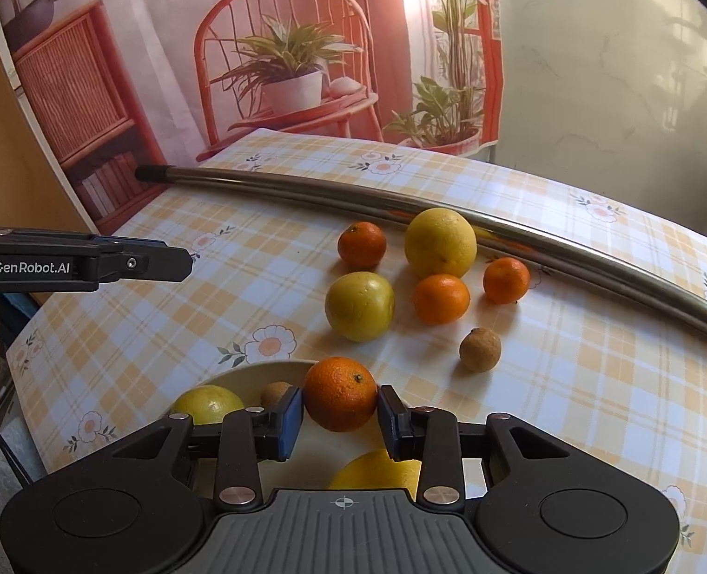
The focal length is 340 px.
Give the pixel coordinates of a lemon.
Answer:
(208, 404)

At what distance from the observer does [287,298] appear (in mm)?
280

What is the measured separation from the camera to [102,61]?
416mm

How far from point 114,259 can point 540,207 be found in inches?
14.69

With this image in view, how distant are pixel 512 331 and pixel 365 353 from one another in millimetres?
107

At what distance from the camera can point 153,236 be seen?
0.39 meters

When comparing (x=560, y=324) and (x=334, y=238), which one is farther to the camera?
(x=334, y=238)

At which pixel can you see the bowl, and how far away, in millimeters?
(254, 376), 205 millimeters

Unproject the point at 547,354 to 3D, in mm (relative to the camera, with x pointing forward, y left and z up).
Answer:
(212, -135, -44)

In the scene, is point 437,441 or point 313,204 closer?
point 437,441

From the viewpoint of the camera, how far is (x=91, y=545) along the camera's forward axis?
1.23 inches

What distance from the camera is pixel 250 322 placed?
0.27m

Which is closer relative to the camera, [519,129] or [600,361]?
[600,361]

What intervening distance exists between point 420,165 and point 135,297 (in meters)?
0.36

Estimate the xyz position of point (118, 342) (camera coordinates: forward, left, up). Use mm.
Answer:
(273, 223, -49)

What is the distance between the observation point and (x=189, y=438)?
7.6 centimetres

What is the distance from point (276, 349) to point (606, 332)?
0.25 meters

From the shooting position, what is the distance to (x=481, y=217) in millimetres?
278

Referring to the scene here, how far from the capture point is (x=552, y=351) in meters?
0.21
